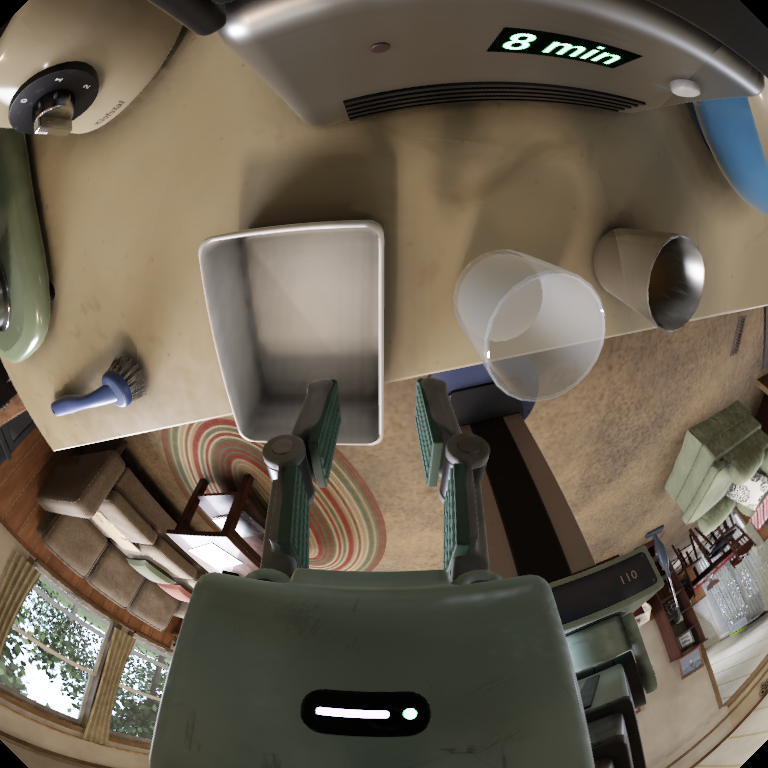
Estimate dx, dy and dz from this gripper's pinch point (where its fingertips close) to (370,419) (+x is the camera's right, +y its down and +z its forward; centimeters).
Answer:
(-0.8, 1.3, 11.2)

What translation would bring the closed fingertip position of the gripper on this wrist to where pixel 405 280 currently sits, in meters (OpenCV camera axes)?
(0.019, -0.091, 0.088)

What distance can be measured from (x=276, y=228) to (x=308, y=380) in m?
0.14

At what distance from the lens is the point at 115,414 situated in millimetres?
288

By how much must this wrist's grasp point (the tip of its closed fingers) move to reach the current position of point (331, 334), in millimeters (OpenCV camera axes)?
(-38, -54, 106)

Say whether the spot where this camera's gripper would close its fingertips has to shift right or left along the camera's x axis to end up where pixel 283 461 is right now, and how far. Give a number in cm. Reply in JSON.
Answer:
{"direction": "left", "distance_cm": 2.9}

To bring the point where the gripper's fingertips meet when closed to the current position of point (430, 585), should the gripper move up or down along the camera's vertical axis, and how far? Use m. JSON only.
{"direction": "down", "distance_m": 0.023}

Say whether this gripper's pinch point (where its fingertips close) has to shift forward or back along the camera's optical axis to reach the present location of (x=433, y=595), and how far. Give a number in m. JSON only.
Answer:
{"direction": "back", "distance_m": 0.089}

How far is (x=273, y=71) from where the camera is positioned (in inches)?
2.77

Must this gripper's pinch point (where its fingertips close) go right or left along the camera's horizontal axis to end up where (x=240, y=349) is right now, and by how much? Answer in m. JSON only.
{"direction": "left", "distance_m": 0.104}

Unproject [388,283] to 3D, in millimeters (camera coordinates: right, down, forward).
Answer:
(3, -74, 225)

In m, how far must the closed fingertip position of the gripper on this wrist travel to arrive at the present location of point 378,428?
0.10

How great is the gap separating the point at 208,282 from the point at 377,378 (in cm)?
15.1

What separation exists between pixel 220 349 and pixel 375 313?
115mm

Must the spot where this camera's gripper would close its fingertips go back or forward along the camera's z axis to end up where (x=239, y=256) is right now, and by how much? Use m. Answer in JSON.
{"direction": "forward", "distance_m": 0.068}

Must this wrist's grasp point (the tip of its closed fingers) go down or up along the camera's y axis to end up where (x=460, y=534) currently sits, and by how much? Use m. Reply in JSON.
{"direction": "down", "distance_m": 0.023}

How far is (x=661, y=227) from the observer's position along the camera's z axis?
18.5 cm

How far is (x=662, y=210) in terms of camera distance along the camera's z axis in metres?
0.18

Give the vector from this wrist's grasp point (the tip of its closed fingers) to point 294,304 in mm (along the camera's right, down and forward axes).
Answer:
(-65, -76, 93)

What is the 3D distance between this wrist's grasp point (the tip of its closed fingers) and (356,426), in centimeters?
10.7
